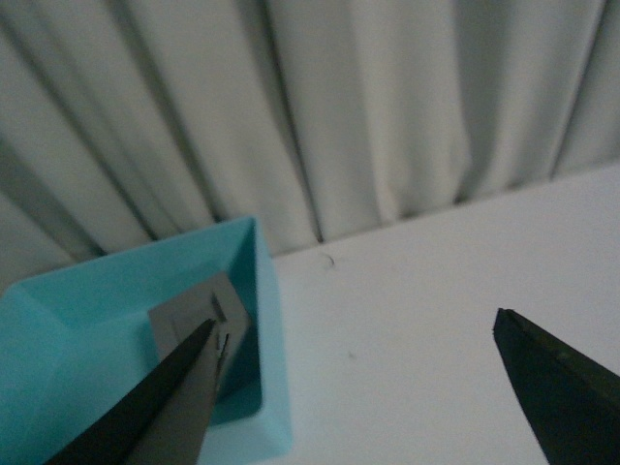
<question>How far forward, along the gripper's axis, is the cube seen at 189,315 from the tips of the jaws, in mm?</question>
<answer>Around 217mm to go.</answer>
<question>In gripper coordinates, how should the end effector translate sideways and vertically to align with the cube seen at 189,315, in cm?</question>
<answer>The gripper should go 12.9cm left and 19.0cm down.</answer>
